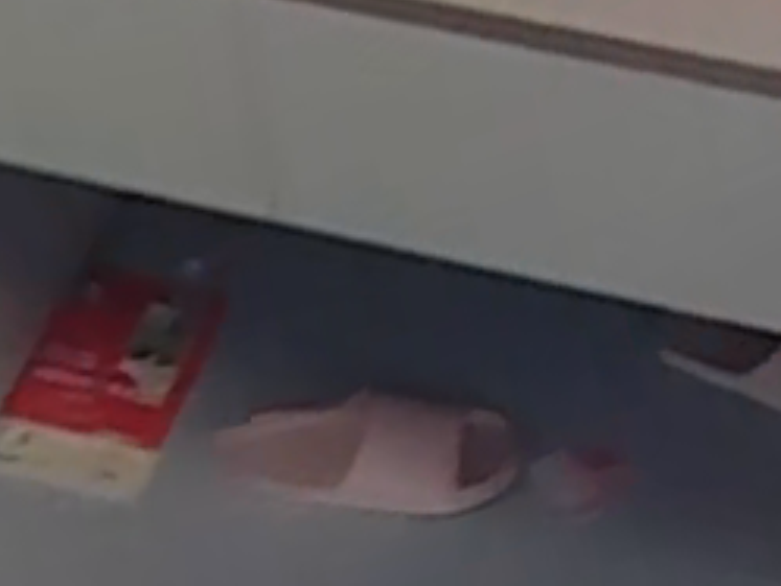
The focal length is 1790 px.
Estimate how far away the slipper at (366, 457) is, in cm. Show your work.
Opposite edges: (219, 434), (518, 470)
Actual size parallel to the image plane ≈ 26.1 cm
Size in pixels = √((518 − 219)² + (470 − 434)²) = 301 px
Distance from the camera = focal length × actual size / size in pixels = 1790 × 26.1 / 301 = 155.2 cm
